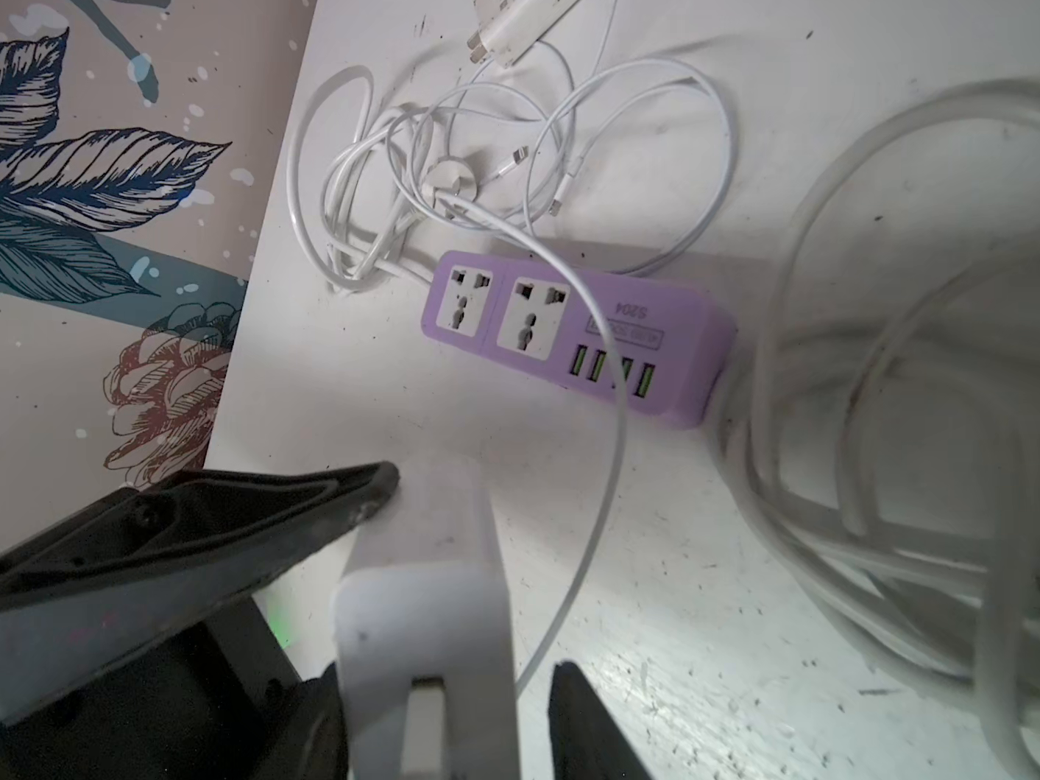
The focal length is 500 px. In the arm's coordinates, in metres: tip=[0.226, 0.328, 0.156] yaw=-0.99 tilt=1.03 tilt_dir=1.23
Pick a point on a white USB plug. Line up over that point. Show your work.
White USB plug: at (426, 732)
Going straight down, the gripper lands at: (445, 685)
Error right in the picture ≈ 0.013 m, after correcting for the viewing angle (in raw pixels, the point is left of the landing spot)
Error up in the picture ≈ -0.002 m
Picture right, in the arm's axes = (cos(yaw), sin(yaw)) = (cos(-0.99), sin(-0.99)) = (0.549, -0.836)
Picture up, in the arm's axes = (-sin(yaw), cos(yaw)) = (0.836, 0.549)
Move = error right × picture right + error up × picture up = 0.013 × (0.549, -0.836) + (-0.002) × (0.836, 0.549) = (0.005, -0.012) m
Goal = tip + move = (0.226, 0.328) + (0.005, -0.012) = (0.231, 0.316) m
Distance to move = √(0.005² + (-0.012)²) = 0.013 m
Already lined up (within 0.02 m)? 0.013 < 0.02, so yes
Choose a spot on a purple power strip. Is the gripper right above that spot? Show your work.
Purple power strip: at (573, 334)
Going straight down, the gripper lands at: (445, 685)
Error right in the picture ≈ -0.029 m, after correcting for the viewing angle (in raw pixels, the point is right of the landing spot)
Error up in the picture ≈ 0.110 m
Picture right, in the arm's axes = (cos(yaw), sin(yaw)) = (cos(-0.99), sin(-0.99)) = (0.549, -0.836)
Picture up, in the arm's axes = (-sin(yaw), cos(yaw)) = (0.836, 0.549)
Move = error right × picture right + error up × picture up = -0.029 × (0.549, -0.836) + 0.110 × (0.836, 0.549) = (0.076, 0.085) m
Goal = tip + move = (0.226, 0.328) + (0.076, 0.085) = (0.302, 0.413) m
Distance to move = √(0.076² + 0.085²) = 0.114 m
Lined up (within 0.02 m)? 0.114 ≥ 0.02, so no
